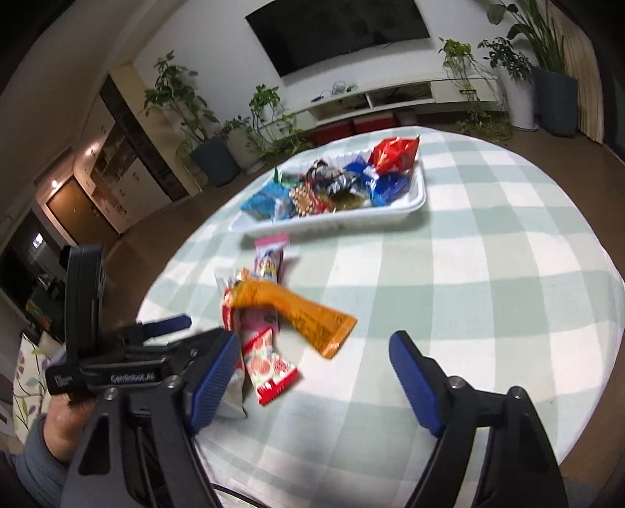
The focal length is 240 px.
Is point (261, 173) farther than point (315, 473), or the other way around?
point (261, 173)

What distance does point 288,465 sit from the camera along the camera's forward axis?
13.4 cm

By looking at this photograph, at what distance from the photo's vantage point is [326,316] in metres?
0.200

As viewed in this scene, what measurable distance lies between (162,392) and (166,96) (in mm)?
2547

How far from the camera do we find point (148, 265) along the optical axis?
1996mm

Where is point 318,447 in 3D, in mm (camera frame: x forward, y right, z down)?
(139, 4, 127)

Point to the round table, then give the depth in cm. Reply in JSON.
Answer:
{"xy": [488, 274], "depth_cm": 17.1}

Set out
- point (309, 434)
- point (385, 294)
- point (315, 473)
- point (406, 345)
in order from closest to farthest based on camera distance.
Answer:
point (406, 345)
point (315, 473)
point (309, 434)
point (385, 294)

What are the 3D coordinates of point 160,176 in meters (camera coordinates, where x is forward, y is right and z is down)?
(2.632, -2.105, -1.306)

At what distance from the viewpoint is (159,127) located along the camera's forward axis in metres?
2.128

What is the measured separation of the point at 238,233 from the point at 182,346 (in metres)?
0.276

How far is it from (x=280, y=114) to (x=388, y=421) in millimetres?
2239

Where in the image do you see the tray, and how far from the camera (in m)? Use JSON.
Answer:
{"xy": [332, 221], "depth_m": 0.274}

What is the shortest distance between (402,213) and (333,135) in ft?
6.481

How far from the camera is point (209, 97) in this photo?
185.2cm

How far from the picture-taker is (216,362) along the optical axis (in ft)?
0.282

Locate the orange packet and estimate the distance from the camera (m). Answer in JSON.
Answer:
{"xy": [305, 309], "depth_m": 0.201}

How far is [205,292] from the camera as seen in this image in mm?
323

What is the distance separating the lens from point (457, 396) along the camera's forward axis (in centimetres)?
6.4

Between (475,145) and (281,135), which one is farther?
(281,135)
